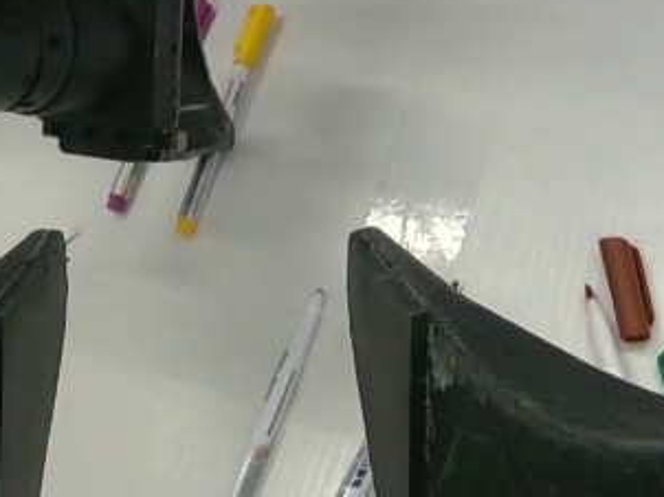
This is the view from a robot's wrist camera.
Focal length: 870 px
[request] In this image, which is closer: point x=462, y=256 or point x=53, y=284?
(A) point x=462, y=256 (B) point x=53, y=284
[reply] (B) point x=53, y=284
[request] Next, the distance between point x=286, y=289 and point x=278, y=328. A rough figure will do.
[reply] 0.02 m
[request] What depth would a depth sensor at the camera report for point x=462, y=418?
(A) 0.13 m (B) 0.06 m (C) 0.09 m (D) 0.04 m
[reply] (C) 0.09 m
[request] Less than 0.79 m from the camera: is that where point x=278, y=328 is?
(A) No (B) Yes
[reply] (B) Yes
[request] In this picture, how far from the camera is point x=286, y=289?
(A) 0.42 m (B) 0.20 m (C) 0.29 m
[reply] (A) 0.42 m
[request] Tell me the distance from the camera to point x=467, y=1.
(A) 0.45 m (B) 0.30 m
[reply] (A) 0.45 m
[request] How far back from the lens is point x=544, y=141?
(A) 0.20 m (B) 0.83 m (C) 0.40 m
[reply] (C) 0.40 m
[request] Point x=462, y=256 and point x=544, y=141: distance?
(A) 0.09 m (B) 0.06 m
[reply] (B) 0.06 m
